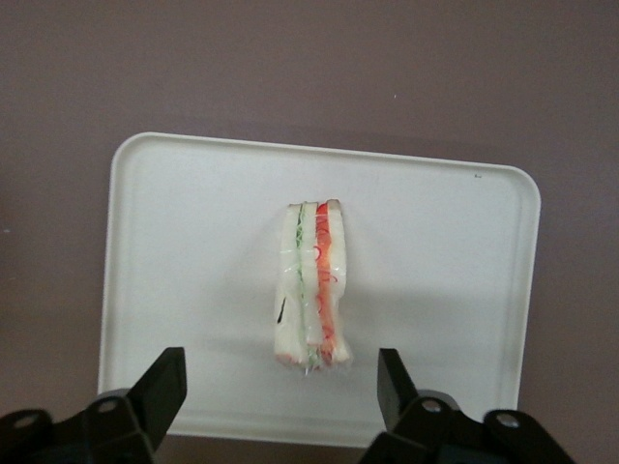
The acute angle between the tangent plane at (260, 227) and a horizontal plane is 1 degree.
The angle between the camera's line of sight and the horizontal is 88 degrees.
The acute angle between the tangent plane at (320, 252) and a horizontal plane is 27 degrees.
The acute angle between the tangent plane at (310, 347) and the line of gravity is 67 degrees.
